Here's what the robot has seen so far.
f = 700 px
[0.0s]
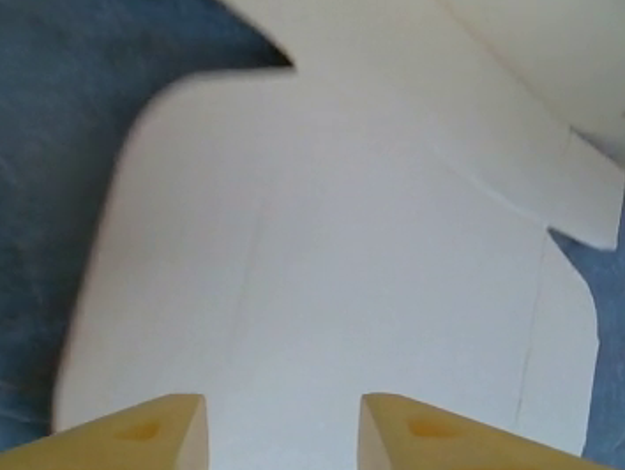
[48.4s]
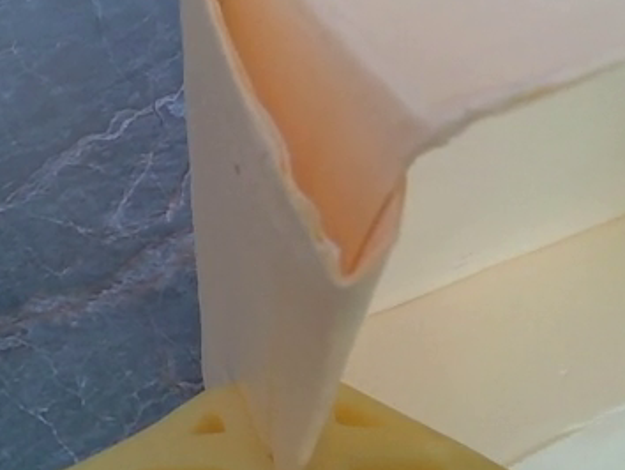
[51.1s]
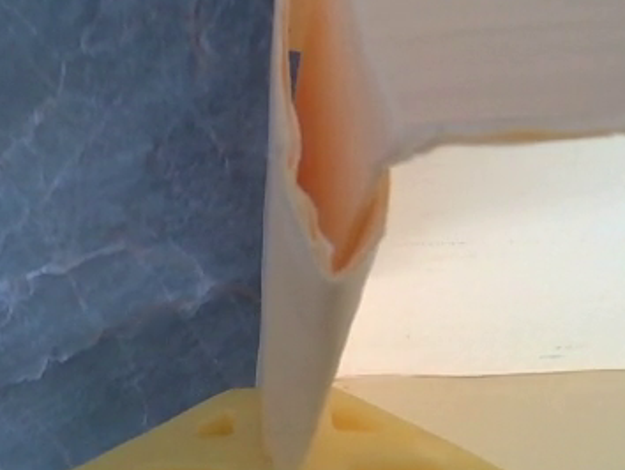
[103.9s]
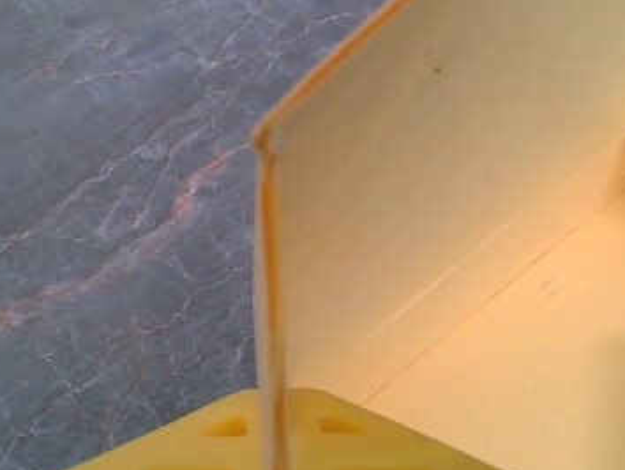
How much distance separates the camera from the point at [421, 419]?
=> ~0.193 metres.
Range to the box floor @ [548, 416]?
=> ~0.190 metres.
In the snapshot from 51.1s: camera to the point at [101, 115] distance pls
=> ~0.147 metres.
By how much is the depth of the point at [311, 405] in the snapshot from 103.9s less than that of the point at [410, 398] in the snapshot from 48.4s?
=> 0.057 metres.
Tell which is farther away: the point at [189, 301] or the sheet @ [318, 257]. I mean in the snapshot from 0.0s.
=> The sheet @ [318, 257].
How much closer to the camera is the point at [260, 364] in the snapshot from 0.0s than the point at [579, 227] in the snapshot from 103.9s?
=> 0.060 metres.
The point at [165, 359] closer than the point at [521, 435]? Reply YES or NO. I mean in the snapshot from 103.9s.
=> NO.
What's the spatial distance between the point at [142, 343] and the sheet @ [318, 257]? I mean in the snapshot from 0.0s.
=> ~0.050 metres.
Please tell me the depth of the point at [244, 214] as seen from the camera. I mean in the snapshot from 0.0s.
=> ~0.146 metres.
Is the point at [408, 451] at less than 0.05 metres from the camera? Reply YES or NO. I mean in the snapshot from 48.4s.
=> NO.
